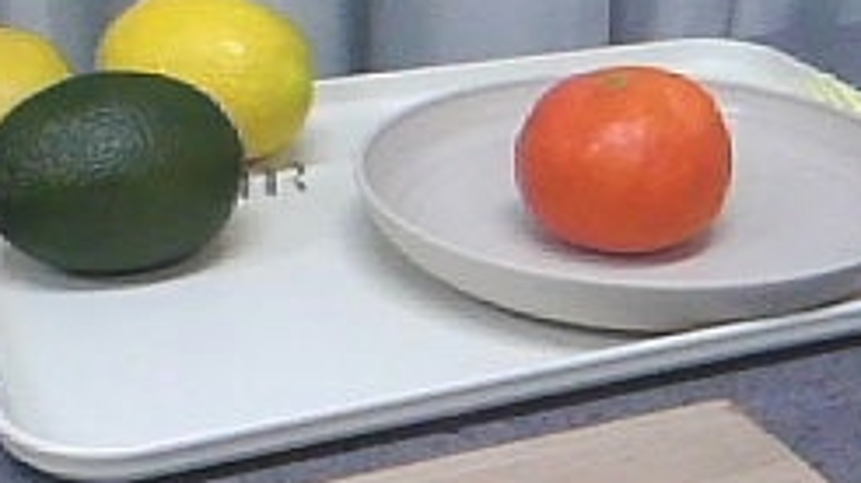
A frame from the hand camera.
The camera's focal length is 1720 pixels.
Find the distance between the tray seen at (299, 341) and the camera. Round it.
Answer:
Maybe 52 cm.
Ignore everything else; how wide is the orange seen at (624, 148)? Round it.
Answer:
Around 7 cm, I'd say.
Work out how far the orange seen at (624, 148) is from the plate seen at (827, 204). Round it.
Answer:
I get 11 cm.
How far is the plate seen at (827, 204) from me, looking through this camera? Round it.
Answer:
Close to 62 cm.
